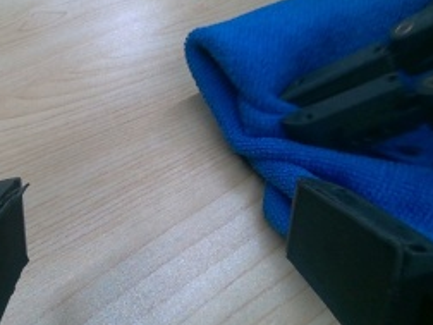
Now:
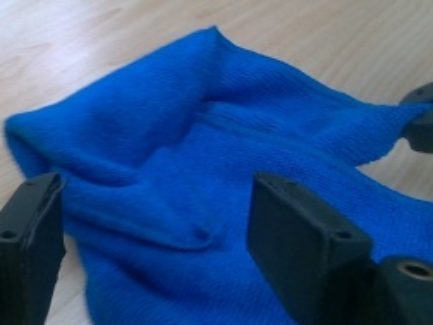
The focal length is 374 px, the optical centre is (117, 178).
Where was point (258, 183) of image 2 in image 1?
on the gripper
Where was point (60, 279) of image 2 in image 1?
[228, 189]
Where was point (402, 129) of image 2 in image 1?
moved
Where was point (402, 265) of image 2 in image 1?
on the gripper
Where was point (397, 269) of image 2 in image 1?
on the gripper
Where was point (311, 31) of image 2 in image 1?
out of view
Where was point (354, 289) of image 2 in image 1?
on the gripper
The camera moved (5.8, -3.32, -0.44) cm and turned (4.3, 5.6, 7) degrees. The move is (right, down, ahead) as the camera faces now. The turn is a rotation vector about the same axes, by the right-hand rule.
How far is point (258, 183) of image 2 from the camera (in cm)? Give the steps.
Same point in image 1: it moves with the camera, so can't triangulate
Estimated depth ≈ 9.6 cm
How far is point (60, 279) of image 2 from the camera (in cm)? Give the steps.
Same point in image 1: (228, 189)
Lens distortion: small
With the camera's turn undone = (228, 189) rotated by (-4.3, -5.6, -7) degrees = (192, 205)
Disparity in x = 192 - 60 = 132 px
Pixels from centre = 192 - 117 = 75 px
Depth = (focal length · move right - pixels from centre · move ahead) / disparity = (374 · 5.8 - 75 · (-0.44)) / 132 = (2169.2 - (-33)) / 132 = 2202.2 / 132 = 16.7 cm
